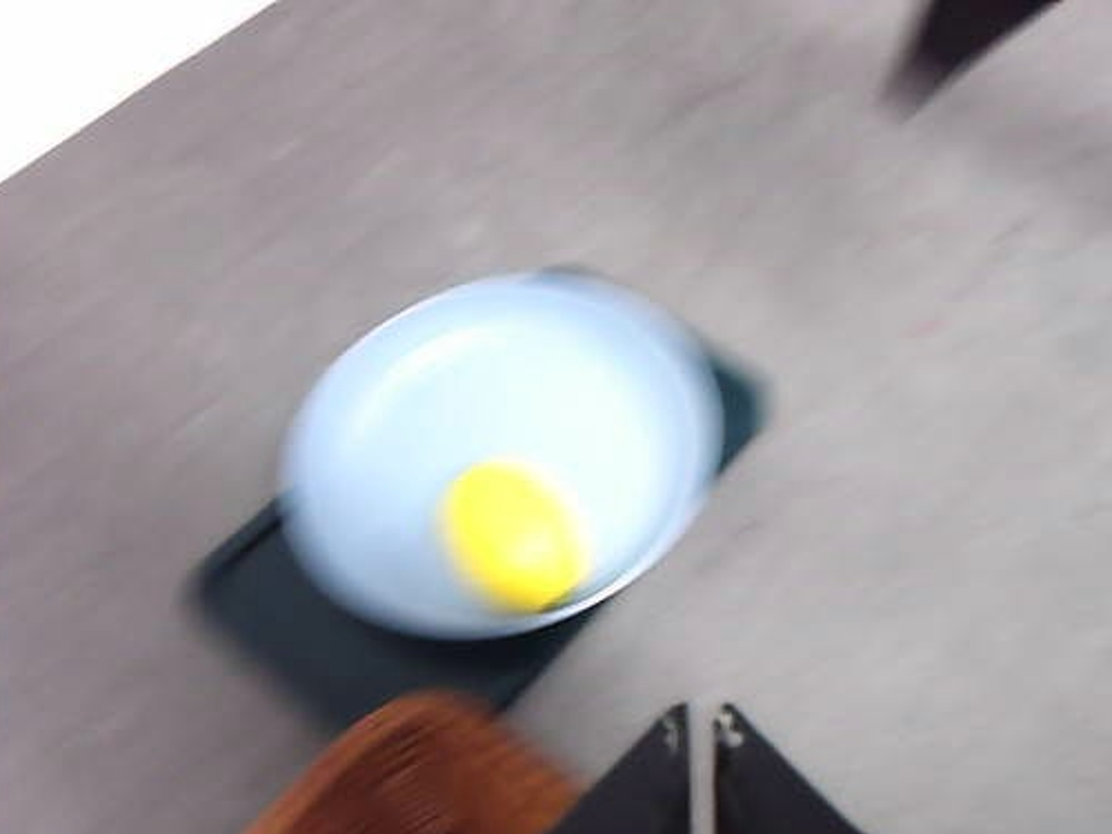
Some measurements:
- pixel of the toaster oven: not visible
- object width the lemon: 0.075 m
